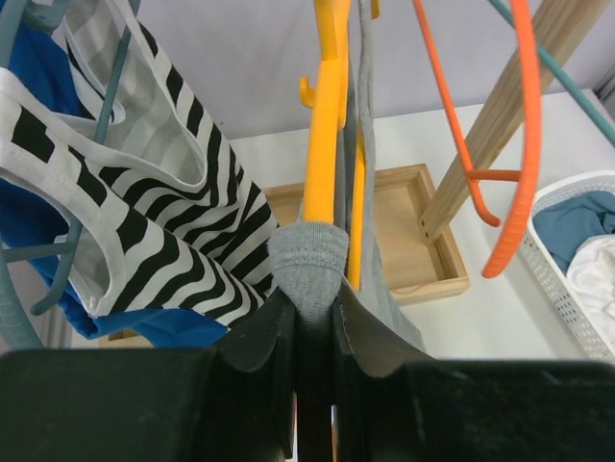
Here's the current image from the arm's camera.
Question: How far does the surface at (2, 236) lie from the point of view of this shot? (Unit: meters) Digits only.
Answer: 0.236

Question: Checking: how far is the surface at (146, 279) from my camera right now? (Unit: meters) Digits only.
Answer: 0.288

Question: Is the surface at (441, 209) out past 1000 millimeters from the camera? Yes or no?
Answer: no

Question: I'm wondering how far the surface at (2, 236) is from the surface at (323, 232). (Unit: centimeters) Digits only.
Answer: 23.3

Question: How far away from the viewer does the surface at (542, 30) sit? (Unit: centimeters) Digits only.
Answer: 31.2

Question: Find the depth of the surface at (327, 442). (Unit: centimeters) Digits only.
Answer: 10.2

